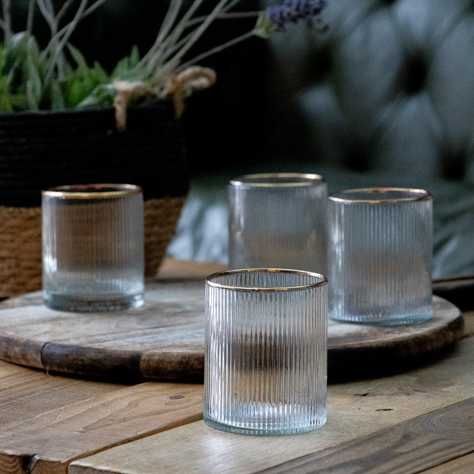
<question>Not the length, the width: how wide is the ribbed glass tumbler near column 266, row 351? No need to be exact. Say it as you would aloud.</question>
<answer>Eight centimetres.</answer>
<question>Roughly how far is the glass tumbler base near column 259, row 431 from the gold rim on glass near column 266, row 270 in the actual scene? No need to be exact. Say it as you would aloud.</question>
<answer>Twelve centimetres.</answer>
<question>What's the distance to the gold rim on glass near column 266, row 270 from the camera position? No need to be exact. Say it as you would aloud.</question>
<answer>Eighty-seven centimetres.</answer>
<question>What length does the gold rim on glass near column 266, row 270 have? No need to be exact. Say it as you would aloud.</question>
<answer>Eight centimetres.</answer>
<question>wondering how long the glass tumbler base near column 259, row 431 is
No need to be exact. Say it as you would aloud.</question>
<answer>Eight centimetres.</answer>
